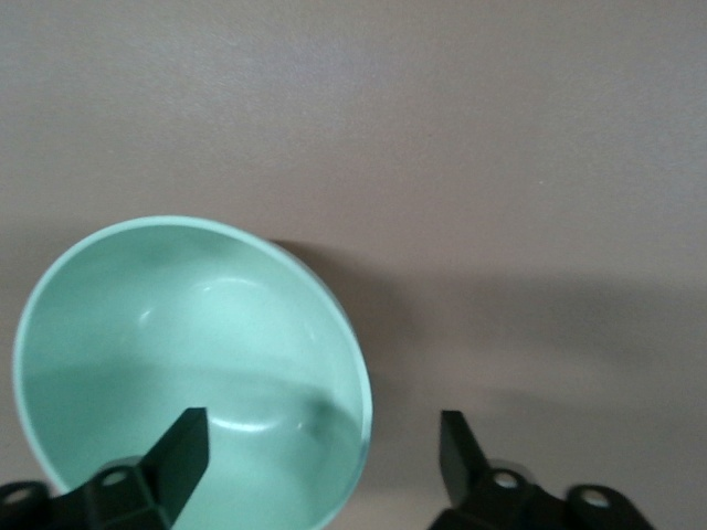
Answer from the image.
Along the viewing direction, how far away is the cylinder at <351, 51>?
I don't see any cylinder in this image.
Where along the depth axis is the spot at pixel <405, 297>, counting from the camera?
About 19.4 cm from the camera.
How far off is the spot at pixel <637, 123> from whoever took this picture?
That's 17.1 cm.
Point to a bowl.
<188, 353>
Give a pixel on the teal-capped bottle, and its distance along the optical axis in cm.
This image doesn't seem to have a teal-capped bottle in it.
